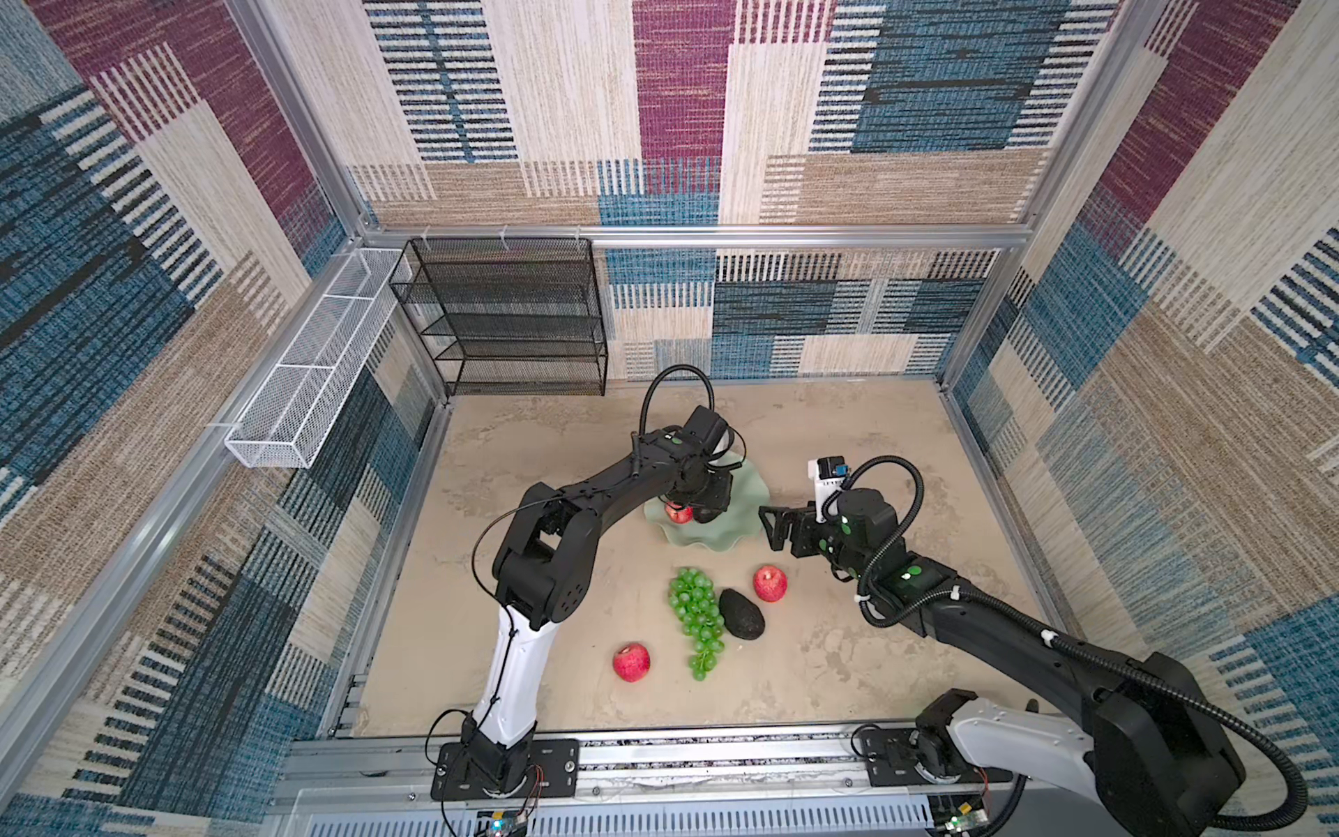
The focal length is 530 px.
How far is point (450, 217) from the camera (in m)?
0.945
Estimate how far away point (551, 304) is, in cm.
111.2
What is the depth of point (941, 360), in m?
1.236
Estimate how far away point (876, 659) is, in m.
0.841
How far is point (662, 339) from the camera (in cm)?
118.7
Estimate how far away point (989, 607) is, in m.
0.547
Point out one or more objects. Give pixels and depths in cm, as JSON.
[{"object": "green grape bunch", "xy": [694, 602], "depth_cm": 86.8}, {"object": "black wire shelf rack", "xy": [499, 317], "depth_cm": 112.9}]
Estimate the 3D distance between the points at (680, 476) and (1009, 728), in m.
0.470
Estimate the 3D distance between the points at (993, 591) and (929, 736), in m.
0.357
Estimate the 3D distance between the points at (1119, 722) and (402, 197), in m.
1.148
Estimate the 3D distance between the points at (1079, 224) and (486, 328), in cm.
111.1
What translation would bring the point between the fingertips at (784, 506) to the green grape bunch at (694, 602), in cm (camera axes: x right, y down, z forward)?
-14.3, 15.9, 1.5
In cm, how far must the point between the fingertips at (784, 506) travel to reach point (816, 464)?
12.1
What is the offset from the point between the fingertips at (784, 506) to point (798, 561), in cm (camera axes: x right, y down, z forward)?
4.5, 11.3, 9.9
